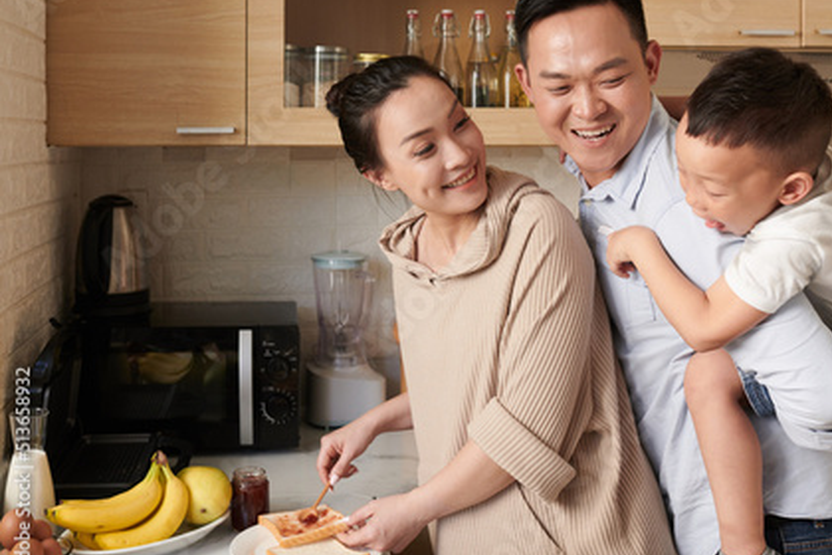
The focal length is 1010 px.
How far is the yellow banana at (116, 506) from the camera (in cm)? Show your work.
Edges: (46, 517), (165, 457)
True size ~ 21.6 cm
Apparent size = sqrt((165 - 46)**2 + (517 - 457)**2) = 133 px
Depth = focal length * true size / apparent size = 1010 * 21.6 / 133 = 164.0 cm
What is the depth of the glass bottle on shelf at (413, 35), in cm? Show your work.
Edges: (409, 8), (414, 55)
True size ~ 11.4 cm
Apparent size = sqrt((414 - 409)**2 + (55 - 8)**2) = 47 px
Depth = focal length * true size / apparent size = 1010 * 11.4 / 47 = 245.0 cm
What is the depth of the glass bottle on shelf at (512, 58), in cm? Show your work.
Edges: (507, 10), (523, 107)
True size ~ 23.3 cm
Apparent size = sqrt((523 - 507)**2 + (107 - 10)**2) = 98 px
Depth = focal length * true size / apparent size = 1010 * 23.3 / 98 = 240.1 cm
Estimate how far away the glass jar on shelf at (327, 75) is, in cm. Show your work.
Edges: (322, 45), (322, 107)
True size ~ 14.3 cm
Apparent size = 107 - 45 = 62 px
Depth = focal length * true size / apparent size = 1010 * 14.3 / 62 = 233.0 cm
